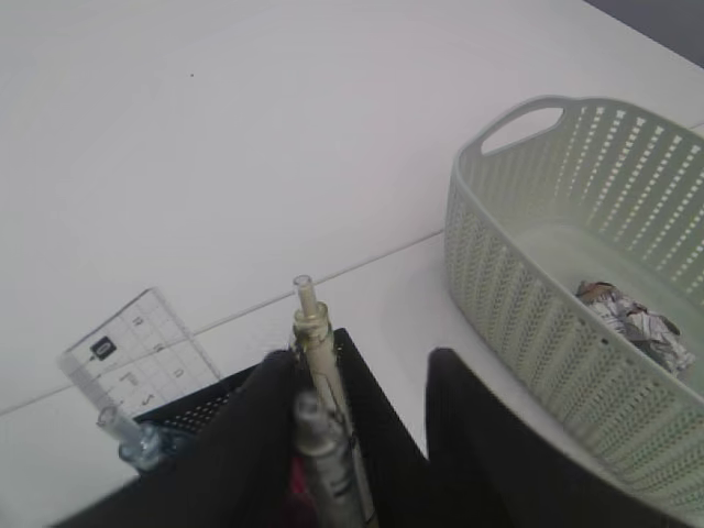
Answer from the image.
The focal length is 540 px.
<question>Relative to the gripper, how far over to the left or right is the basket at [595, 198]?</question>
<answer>Probably 15.5 cm to the right.</answer>
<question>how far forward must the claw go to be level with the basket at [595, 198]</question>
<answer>24.4 cm along the approach axis.</answer>
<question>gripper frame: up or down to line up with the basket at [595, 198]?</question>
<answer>It's down.</answer>
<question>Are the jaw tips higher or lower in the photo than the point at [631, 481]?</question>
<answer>In the photo, the jaw tips appear higher than the point at [631, 481].</answer>
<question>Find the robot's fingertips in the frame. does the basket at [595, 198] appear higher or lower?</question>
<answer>In the frame, the basket at [595, 198] appears higher than the robot's fingertips.</answer>
